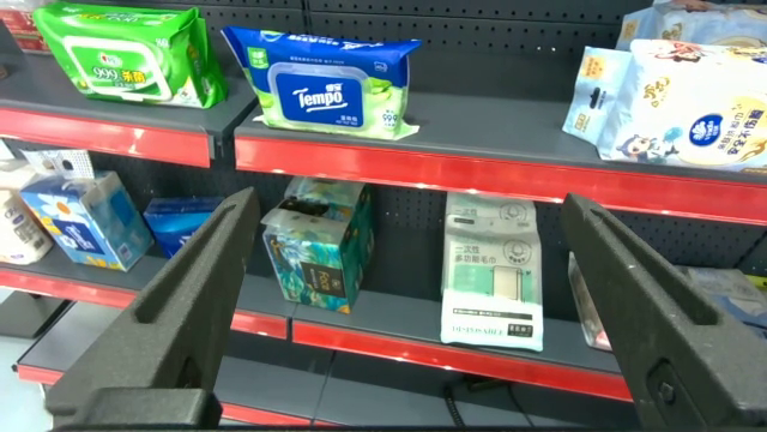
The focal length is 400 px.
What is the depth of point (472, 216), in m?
0.752
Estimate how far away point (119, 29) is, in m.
0.434
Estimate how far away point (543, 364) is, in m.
0.663
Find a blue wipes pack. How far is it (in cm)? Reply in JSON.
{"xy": [328, 82], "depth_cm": 40.6}
